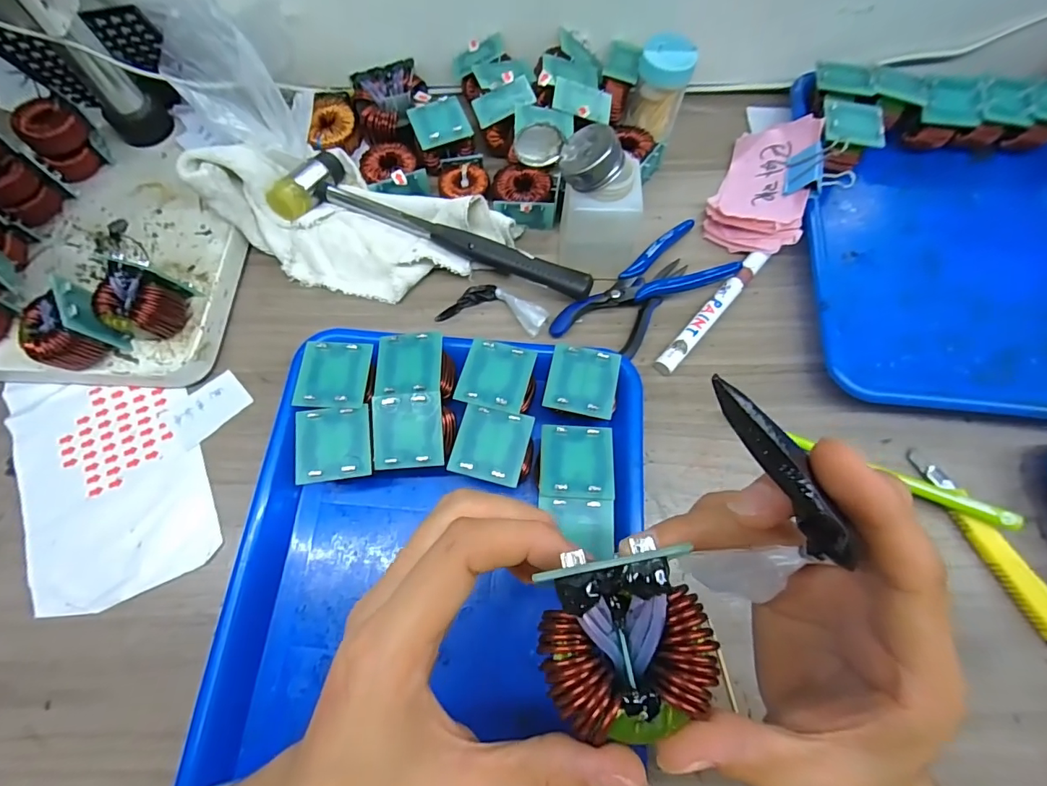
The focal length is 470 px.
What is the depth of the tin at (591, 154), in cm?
31.4
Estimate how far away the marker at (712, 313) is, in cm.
37.9
